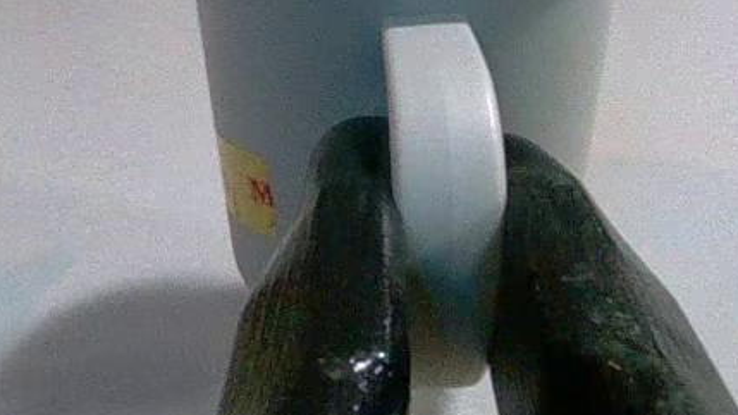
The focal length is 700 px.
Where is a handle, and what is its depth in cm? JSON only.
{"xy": [446, 123], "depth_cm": 7.4}
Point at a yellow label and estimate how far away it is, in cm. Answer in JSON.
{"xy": [246, 174], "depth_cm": 13.6}
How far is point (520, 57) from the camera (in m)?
0.108
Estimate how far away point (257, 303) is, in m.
0.064
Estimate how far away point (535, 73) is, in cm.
11.2
